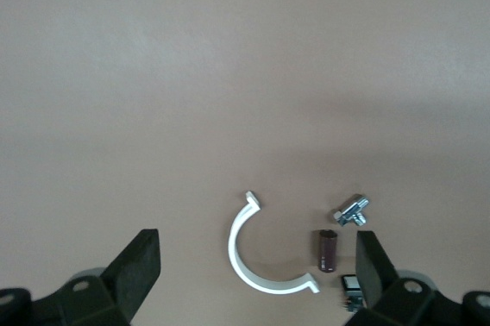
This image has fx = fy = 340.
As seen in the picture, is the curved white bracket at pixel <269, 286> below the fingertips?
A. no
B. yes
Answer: B
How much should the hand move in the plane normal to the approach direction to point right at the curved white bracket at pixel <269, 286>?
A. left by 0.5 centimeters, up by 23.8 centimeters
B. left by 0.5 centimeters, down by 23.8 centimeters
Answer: B
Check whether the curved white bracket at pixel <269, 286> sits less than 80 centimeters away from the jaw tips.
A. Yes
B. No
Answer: A
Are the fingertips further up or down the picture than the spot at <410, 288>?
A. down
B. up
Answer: B
